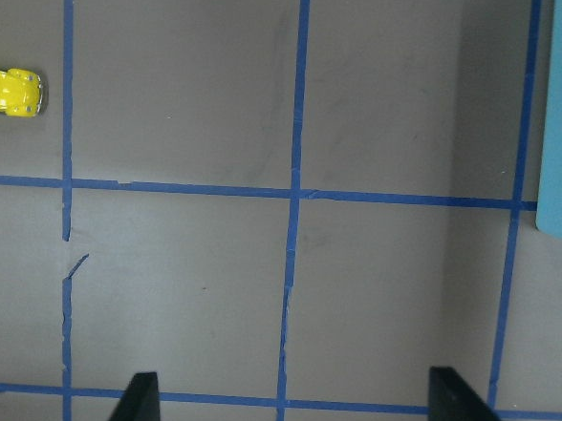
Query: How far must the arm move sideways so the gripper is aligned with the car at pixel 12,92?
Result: 0.259m left.
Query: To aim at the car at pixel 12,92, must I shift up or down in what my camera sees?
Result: Up.
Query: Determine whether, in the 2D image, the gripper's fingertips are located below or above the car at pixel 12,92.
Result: Below.
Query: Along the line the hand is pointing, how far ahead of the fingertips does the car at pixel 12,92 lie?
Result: Approximately 0.303m.
